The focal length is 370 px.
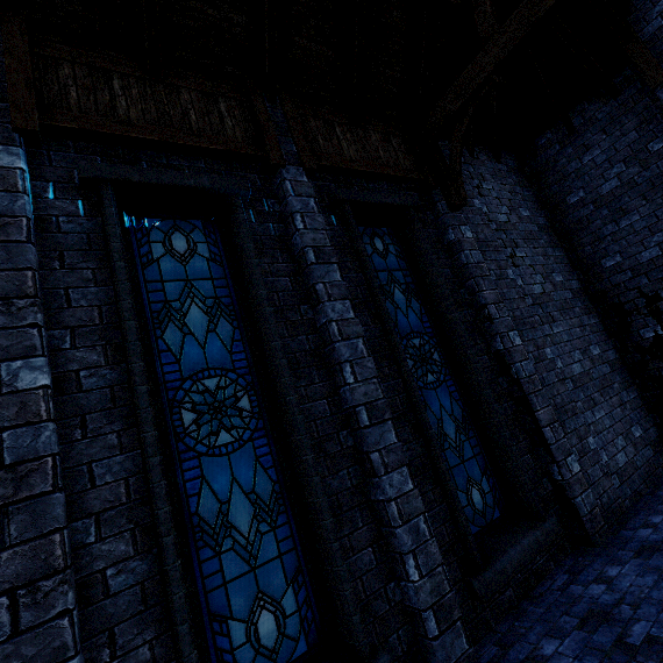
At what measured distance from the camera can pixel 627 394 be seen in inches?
281

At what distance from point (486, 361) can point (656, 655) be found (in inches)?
134

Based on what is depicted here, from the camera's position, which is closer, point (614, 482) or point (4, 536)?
point (4, 536)

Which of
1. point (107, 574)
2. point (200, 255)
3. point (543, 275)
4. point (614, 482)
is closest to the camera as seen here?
point (107, 574)

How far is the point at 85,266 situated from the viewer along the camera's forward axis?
336 centimetres

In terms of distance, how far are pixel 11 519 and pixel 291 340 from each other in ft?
8.66

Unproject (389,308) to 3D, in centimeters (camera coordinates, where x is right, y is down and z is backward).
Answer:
(84, -34, -546)

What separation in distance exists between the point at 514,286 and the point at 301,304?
13.8ft

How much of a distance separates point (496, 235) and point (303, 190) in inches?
160

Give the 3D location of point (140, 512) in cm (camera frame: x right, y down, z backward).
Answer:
(-150, 141, -292)

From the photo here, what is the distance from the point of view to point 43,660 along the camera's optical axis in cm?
222

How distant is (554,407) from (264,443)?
457 centimetres

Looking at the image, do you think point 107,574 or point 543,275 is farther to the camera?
point 543,275

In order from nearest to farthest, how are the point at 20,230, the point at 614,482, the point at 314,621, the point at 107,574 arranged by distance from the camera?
1. the point at 107,574
2. the point at 20,230
3. the point at 314,621
4. the point at 614,482

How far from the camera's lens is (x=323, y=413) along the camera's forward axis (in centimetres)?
404

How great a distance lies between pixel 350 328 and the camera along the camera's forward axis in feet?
14.1

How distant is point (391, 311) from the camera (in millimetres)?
5463

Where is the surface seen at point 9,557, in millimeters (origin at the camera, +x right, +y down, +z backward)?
(-1984, 1391, -2293)

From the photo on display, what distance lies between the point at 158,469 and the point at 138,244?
234 centimetres

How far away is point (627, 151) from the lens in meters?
7.14

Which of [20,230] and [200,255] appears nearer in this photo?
[20,230]

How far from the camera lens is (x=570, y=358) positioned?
6.60m

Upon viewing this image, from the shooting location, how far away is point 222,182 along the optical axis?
4.28 metres
